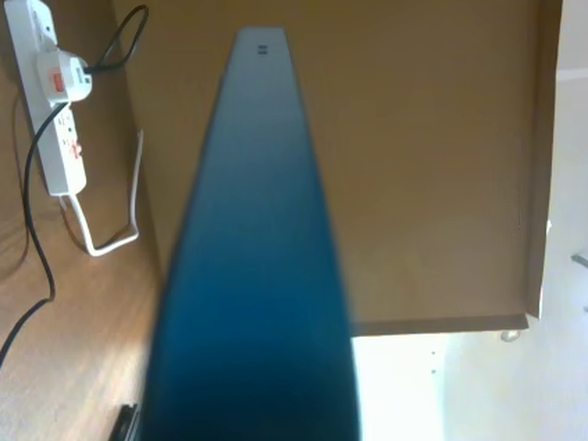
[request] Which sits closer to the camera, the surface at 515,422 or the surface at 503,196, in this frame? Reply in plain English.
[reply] The surface at 503,196, by the look of it.
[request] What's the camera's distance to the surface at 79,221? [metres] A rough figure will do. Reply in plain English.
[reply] It's roughly 0.52 metres from the lens.
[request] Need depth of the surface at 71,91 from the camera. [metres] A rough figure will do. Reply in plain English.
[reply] I'd say 0.45 metres.
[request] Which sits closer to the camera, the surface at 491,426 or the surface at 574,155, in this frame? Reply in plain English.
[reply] The surface at 574,155, by the look of it.
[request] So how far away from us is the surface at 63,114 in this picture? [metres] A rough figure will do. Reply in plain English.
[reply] It's 0.48 metres away.
